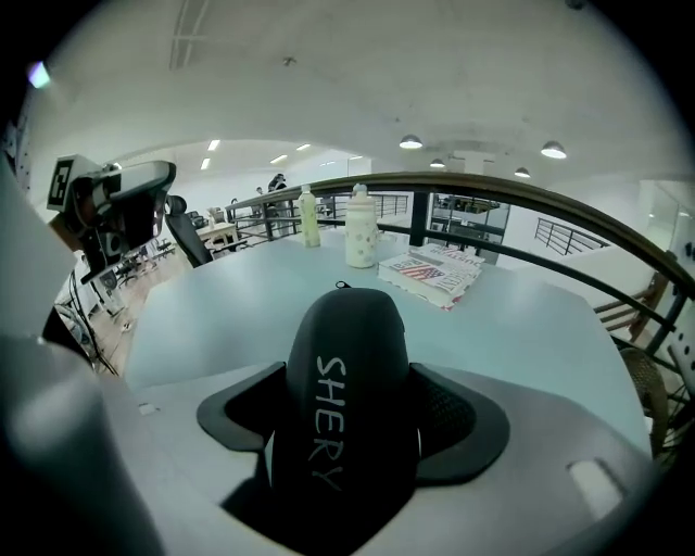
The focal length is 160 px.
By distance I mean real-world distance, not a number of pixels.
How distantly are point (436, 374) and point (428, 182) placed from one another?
2.129 ft

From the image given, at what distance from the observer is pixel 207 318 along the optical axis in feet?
0.88

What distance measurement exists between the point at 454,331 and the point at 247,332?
0.33 meters

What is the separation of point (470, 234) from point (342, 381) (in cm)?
908.5

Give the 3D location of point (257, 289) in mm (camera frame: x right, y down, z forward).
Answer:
(-205, 18, 359)

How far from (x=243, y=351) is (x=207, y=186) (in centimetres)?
812.2

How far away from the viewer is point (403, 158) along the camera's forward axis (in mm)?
5227

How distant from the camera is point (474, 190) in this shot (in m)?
0.44

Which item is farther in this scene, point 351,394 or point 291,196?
point 291,196

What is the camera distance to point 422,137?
4184 millimetres

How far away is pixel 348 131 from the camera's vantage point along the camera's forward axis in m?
3.38

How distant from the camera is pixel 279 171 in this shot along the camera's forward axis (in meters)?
6.51

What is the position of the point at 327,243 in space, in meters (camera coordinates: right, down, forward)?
(-0.072, -0.151, 0.643)

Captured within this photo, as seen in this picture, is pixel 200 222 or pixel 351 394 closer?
pixel 351 394

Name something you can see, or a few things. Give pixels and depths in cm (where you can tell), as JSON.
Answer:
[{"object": "white bottle", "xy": [359, 241], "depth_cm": 38.6}, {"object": "book", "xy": [434, 272], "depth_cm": 31.2}, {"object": "glasses case", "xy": [343, 380]}, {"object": "green bottle", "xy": [308, 216], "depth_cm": 55.5}]

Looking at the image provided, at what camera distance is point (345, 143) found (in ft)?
12.12

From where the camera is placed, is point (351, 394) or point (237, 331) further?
point (237, 331)

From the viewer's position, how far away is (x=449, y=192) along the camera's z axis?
504 mm
